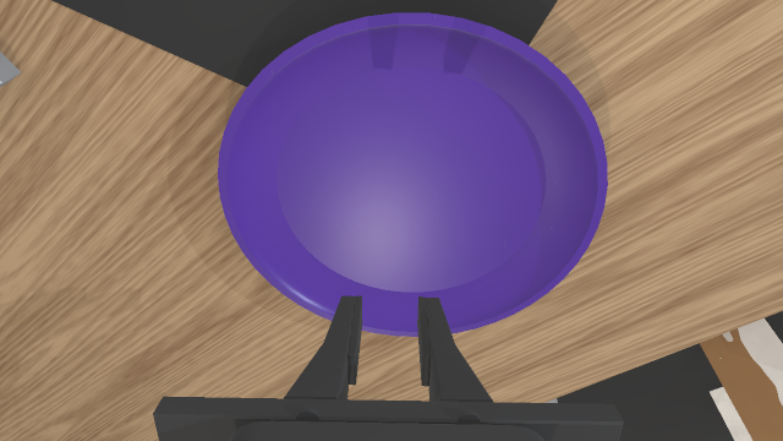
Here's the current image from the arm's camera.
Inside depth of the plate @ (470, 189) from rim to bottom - 0.4 in
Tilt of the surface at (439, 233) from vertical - 90°
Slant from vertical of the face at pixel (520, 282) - 62°
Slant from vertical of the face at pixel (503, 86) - 69°
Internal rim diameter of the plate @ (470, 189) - 6.1 in
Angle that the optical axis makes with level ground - 53°
